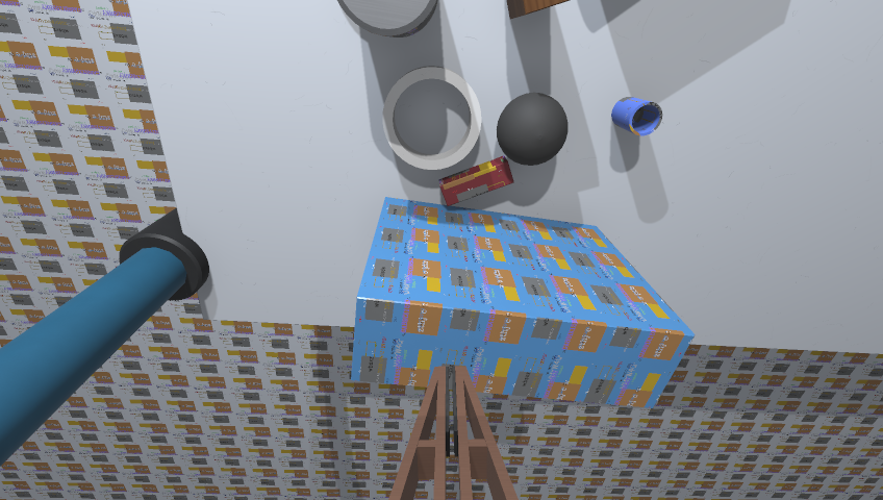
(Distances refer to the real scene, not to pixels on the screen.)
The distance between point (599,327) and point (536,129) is 17.5 centimeters.
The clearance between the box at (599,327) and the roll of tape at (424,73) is 4.4 centimeters.
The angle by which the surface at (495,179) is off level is 0°.
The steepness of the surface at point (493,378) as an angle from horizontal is 0°.
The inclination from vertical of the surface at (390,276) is 0°.
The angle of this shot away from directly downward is 28°.
